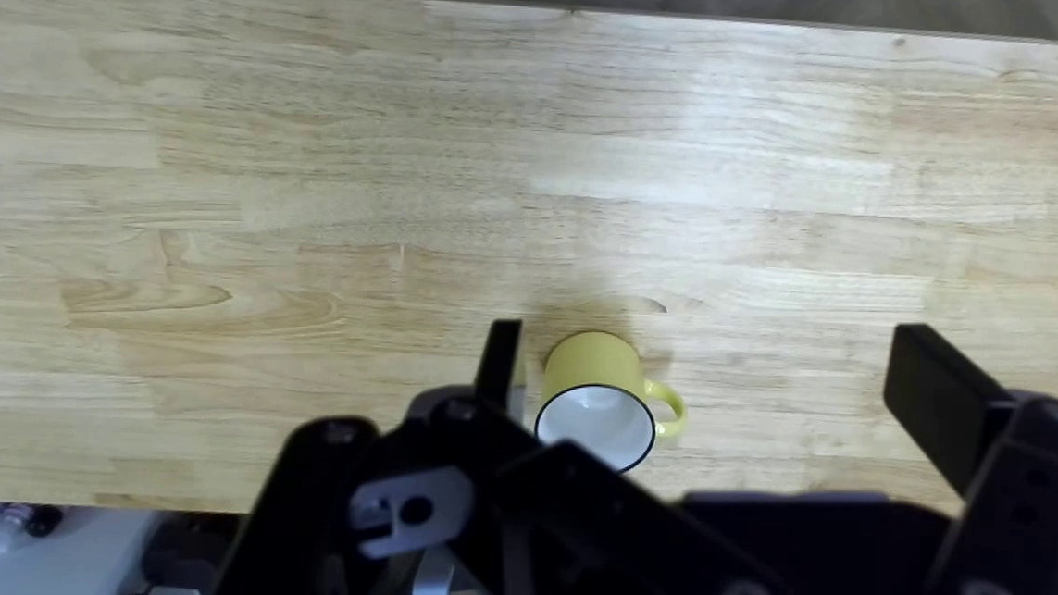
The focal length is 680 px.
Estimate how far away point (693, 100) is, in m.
0.50
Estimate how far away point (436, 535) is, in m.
0.12
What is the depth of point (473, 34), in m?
0.48
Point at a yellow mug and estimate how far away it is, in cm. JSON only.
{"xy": [593, 413], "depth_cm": 61.5}
